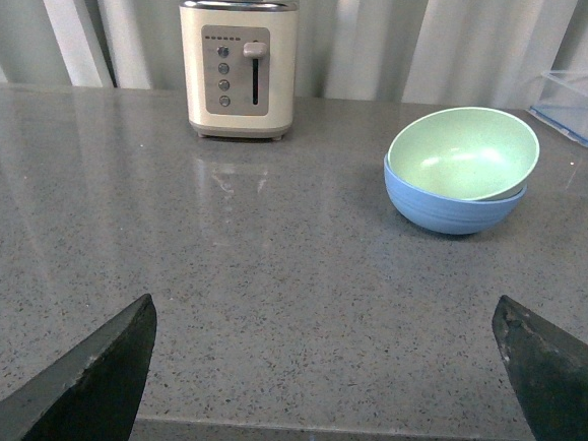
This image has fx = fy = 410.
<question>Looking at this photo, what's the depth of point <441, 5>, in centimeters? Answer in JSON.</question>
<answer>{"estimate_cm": 70.8}</answer>
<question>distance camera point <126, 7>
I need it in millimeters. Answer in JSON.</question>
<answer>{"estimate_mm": 720}</answer>
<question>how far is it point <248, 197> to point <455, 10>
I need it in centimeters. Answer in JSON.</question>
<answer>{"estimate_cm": 54.5}</answer>
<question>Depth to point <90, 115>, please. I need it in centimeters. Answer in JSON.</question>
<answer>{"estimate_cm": 67.2}</answer>
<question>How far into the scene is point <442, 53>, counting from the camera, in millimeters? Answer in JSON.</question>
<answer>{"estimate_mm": 758}</answer>
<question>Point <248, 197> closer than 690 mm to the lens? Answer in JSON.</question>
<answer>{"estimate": true}</answer>
